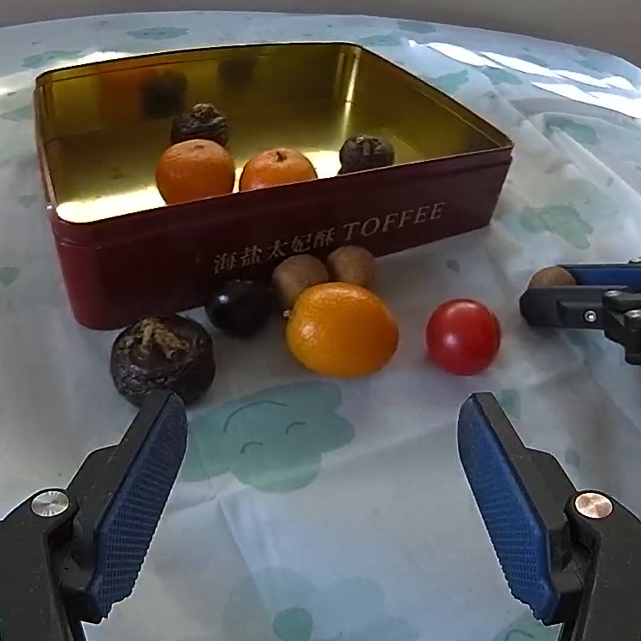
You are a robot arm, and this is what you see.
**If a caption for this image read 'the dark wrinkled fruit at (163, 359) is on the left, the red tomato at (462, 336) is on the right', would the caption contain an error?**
No

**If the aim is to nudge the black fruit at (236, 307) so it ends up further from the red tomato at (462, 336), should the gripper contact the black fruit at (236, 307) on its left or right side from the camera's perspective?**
Right

